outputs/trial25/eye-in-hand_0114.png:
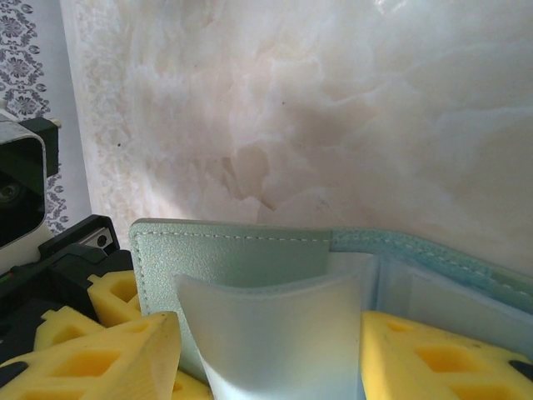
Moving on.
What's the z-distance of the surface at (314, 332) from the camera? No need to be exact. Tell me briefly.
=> Maybe 4 inches.
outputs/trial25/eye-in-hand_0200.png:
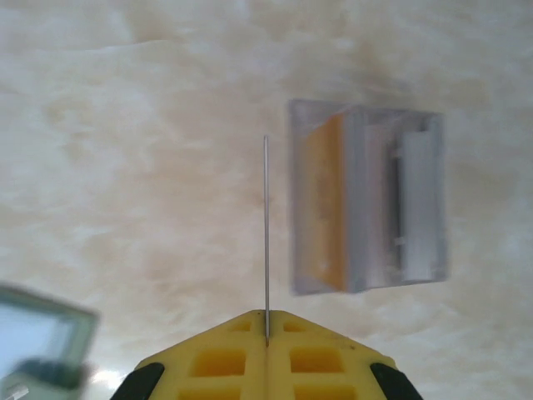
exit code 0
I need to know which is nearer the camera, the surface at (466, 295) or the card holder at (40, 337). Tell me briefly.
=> The card holder at (40, 337), I think.
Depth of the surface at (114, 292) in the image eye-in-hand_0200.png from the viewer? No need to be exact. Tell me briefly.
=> 9 inches or so.
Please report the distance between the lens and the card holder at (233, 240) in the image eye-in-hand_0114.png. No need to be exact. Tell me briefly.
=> It's about 3 inches away.
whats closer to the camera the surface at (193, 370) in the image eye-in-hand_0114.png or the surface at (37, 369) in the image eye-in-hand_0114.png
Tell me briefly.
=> It's the surface at (37, 369) in the image eye-in-hand_0114.png.
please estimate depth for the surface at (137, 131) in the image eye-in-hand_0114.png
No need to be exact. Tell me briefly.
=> Somewhere near 11 inches.
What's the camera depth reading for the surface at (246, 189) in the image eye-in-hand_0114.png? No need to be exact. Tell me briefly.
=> 6 inches or so.
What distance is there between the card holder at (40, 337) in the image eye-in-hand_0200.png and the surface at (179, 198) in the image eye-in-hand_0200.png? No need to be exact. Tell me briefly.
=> About 5 inches, straight-line.
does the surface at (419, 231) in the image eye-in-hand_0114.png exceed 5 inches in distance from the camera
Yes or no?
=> no
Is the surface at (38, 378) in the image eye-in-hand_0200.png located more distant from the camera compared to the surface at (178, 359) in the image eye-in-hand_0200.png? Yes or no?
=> yes
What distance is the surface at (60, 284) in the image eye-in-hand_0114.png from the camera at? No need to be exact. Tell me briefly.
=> That's 5 inches.
